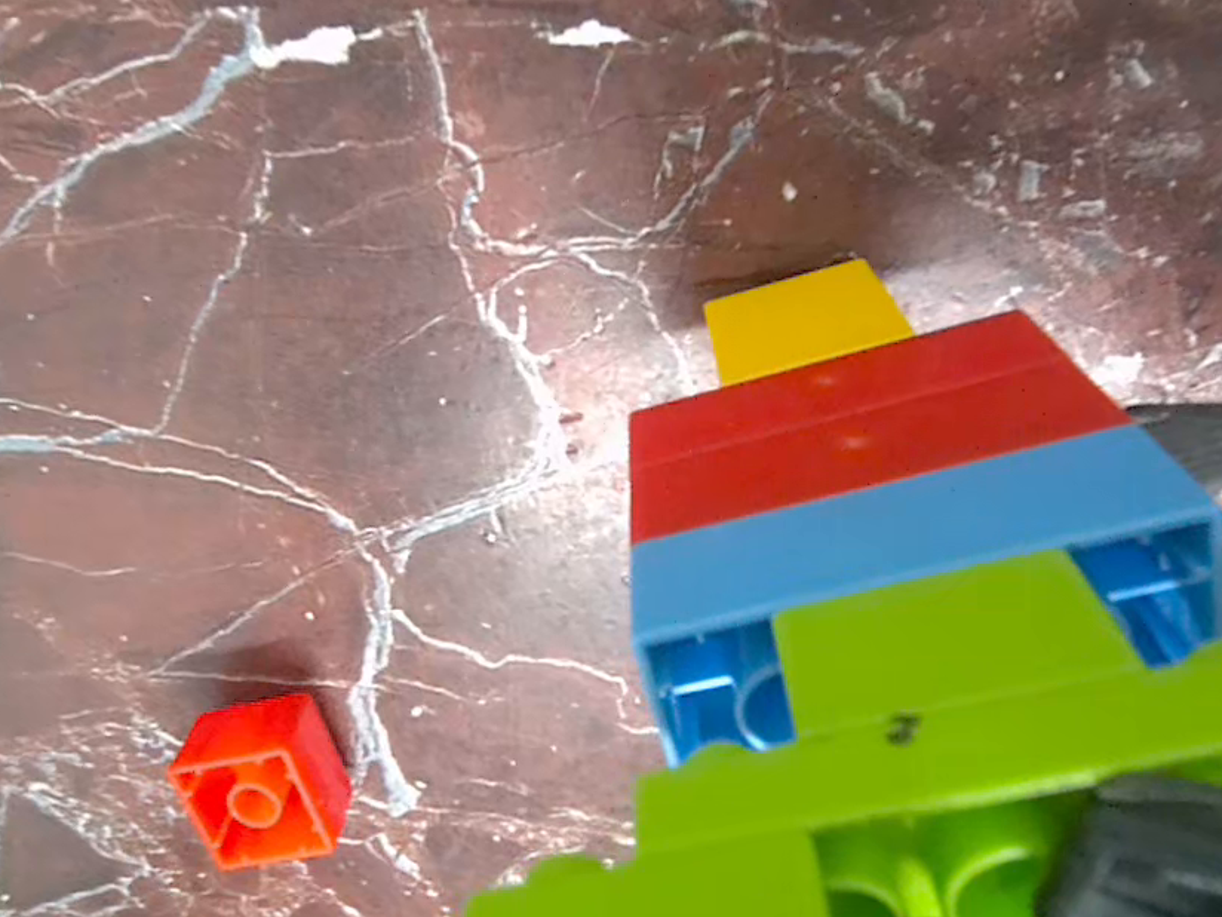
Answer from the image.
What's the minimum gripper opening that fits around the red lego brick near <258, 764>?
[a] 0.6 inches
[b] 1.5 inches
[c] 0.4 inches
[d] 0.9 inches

[b] 1.5 inches

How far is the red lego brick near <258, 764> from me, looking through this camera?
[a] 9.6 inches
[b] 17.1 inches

[a] 9.6 inches

